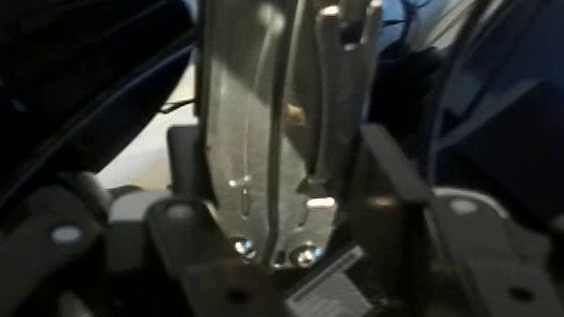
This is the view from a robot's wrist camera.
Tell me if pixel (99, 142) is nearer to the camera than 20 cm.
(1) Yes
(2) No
(2) No

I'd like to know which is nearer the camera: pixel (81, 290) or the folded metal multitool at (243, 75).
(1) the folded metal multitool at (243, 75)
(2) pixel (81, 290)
(2) pixel (81, 290)

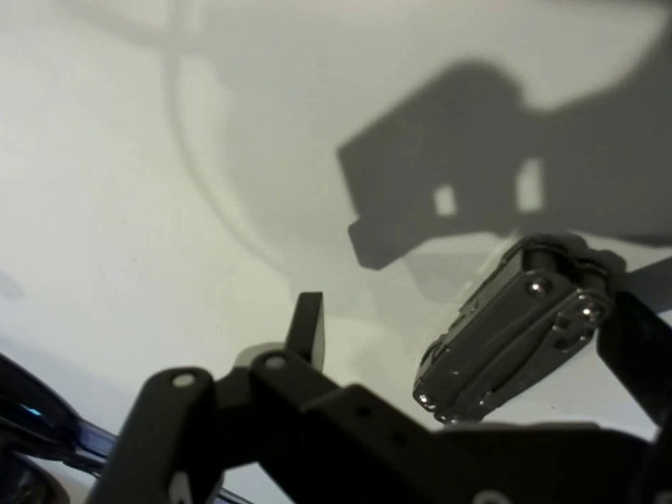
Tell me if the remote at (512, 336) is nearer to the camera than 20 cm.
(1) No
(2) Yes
(2) Yes

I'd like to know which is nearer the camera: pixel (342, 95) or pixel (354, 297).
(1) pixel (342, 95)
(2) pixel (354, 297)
(1) pixel (342, 95)

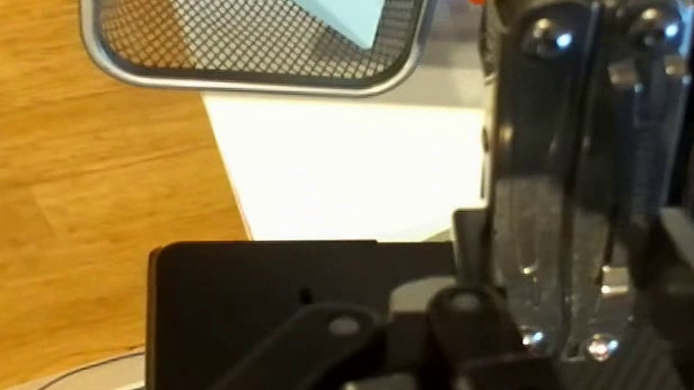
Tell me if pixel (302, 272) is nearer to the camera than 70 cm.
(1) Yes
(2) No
(1) Yes

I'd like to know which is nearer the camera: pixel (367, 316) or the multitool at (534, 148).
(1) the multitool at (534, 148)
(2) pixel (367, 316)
(2) pixel (367, 316)

